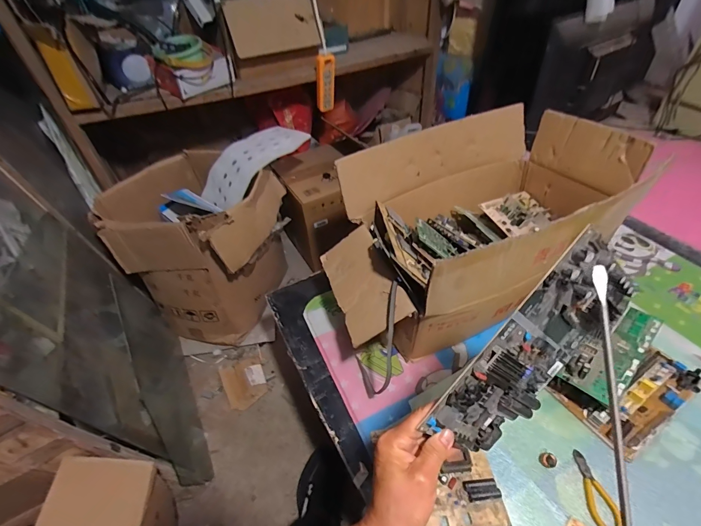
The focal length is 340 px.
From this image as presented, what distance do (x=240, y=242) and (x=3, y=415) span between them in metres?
0.530

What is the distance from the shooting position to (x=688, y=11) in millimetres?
1519

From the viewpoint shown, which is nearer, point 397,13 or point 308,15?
point 308,15

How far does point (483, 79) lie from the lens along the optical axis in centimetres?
128.6

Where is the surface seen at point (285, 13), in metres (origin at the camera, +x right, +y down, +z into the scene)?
(-0.201, -0.774, 1.050)

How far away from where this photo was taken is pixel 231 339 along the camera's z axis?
1051mm

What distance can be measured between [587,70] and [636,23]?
0.865 ft

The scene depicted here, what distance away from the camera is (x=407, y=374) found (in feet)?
2.191

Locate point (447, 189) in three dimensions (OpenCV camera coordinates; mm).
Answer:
(250, -191, 873)

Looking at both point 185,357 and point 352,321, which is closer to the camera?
point 352,321

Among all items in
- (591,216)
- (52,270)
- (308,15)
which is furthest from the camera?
(308,15)

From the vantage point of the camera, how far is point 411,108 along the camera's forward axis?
1.594m

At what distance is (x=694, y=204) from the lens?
42.40 inches

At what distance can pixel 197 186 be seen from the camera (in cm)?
115.0

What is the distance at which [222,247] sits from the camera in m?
0.822

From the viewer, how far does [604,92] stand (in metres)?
1.354

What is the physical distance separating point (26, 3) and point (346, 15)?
1.118 m

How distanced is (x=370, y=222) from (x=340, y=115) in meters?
0.994

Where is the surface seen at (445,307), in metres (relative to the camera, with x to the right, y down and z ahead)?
(0.153, 0.072, 0.547)

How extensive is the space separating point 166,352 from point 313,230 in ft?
1.899

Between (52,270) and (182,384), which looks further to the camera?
(182,384)

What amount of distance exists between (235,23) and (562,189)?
40.48 inches

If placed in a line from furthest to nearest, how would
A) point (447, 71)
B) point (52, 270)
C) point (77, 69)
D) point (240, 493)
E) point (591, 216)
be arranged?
point (447, 71)
point (77, 69)
point (240, 493)
point (52, 270)
point (591, 216)
